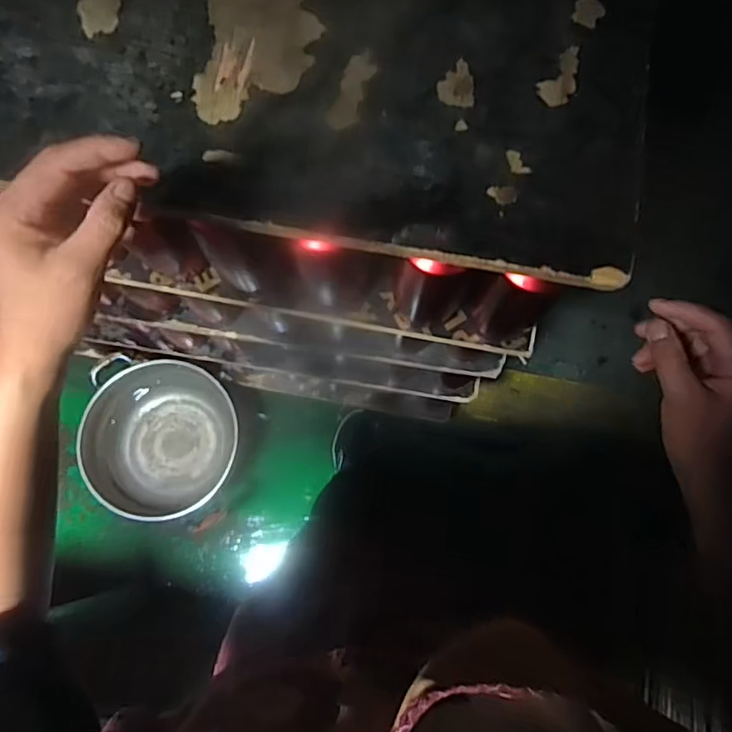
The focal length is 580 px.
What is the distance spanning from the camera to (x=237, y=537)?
4.470 feet

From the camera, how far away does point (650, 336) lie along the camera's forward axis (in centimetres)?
39.5

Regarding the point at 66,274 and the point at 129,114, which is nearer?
the point at 66,274

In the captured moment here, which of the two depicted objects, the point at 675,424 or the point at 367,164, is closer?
the point at 675,424

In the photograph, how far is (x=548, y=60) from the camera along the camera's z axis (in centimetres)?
49.6

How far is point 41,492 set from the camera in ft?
1.187

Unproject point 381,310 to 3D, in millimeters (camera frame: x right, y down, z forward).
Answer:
(18, -65, 680)

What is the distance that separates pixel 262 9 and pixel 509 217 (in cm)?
28.6

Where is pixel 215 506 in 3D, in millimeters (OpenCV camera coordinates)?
(-311, 290, 1198)

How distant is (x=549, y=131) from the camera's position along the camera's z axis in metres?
0.480

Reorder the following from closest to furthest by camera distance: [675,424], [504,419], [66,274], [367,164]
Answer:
[66,274], [675,424], [367,164], [504,419]

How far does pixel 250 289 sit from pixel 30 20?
32.1 centimetres

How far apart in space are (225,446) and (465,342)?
0.819 m

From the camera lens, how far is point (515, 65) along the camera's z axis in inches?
19.51

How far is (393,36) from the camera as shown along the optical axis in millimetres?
501

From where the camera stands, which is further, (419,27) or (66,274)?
(419,27)

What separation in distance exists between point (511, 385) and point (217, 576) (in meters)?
0.845

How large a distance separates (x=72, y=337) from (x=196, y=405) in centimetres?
105.2

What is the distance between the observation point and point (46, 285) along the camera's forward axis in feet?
1.020

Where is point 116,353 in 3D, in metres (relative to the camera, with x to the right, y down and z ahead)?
(-0.537, -0.026, 1.248)

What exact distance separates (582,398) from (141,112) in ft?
4.120

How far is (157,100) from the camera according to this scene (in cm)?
49.1

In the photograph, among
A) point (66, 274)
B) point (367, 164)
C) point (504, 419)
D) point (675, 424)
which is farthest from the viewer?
point (504, 419)
